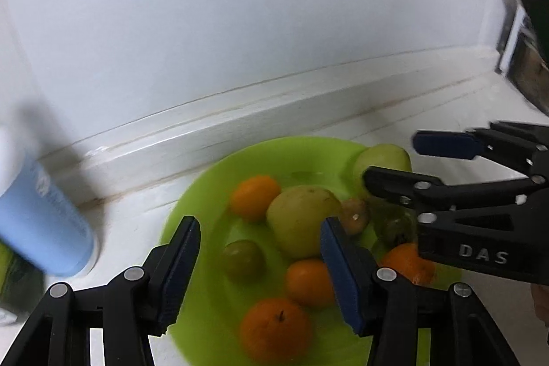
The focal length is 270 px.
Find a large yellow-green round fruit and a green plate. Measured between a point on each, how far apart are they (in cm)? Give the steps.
Large yellow-green round fruit: pixel (298, 211), depth: about 15.7 cm
Green plate: pixel (200, 336), depth: about 13.4 cm
Gap across the image: about 9.6 cm
Depth gap = 15.7 - 13.4 = 2.3 cm
Total distance = sqrt(gap across the image^2 + depth gap^2) = sqrt(9.6^2 + 2.3^2) = 9.9 cm
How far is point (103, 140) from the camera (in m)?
0.21
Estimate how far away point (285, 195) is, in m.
0.17
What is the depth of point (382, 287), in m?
0.07
